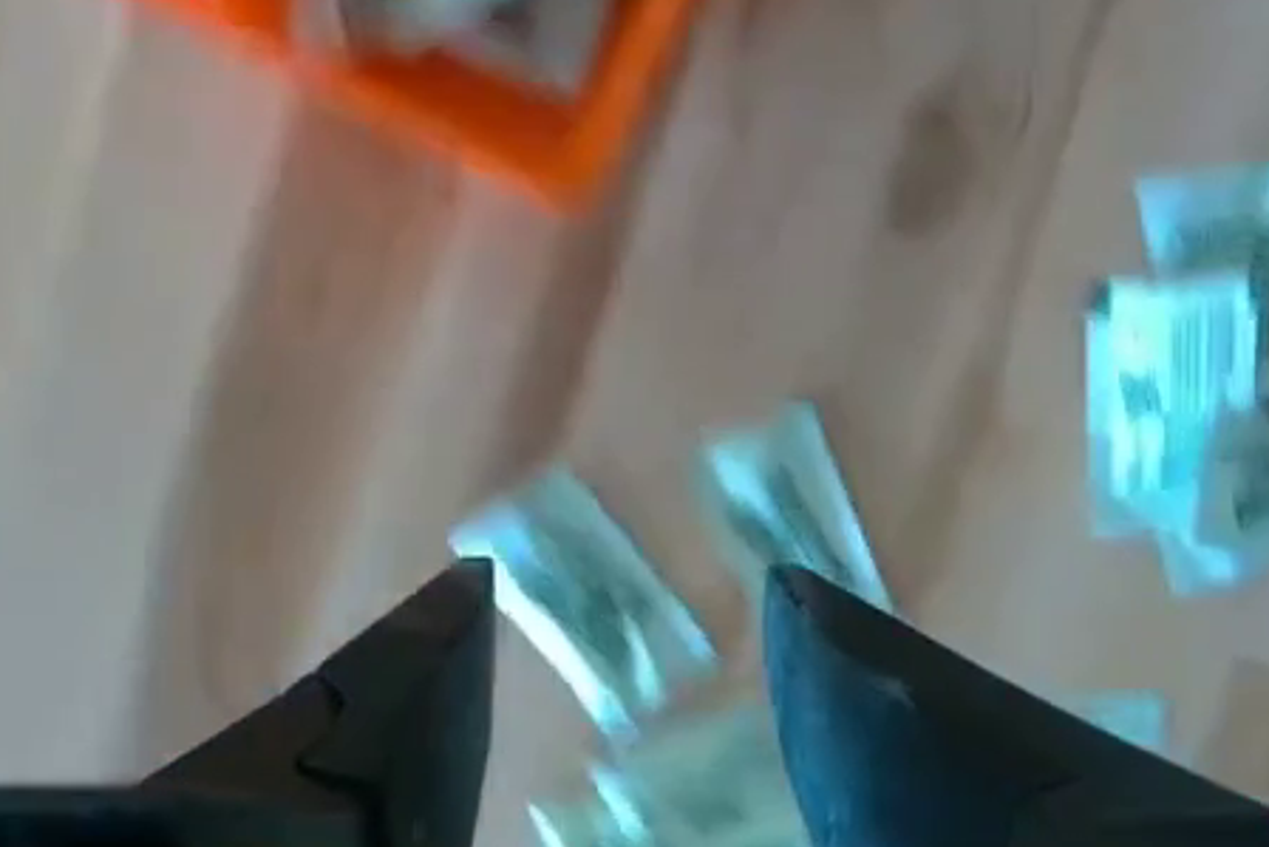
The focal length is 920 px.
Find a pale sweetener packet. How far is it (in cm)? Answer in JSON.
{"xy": [1171, 330], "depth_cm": 22.1}
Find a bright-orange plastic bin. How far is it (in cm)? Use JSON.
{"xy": [525, 151], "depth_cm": 16.9}
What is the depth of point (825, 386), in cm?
22.9
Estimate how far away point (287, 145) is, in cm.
22.3
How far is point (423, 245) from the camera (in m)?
0.23
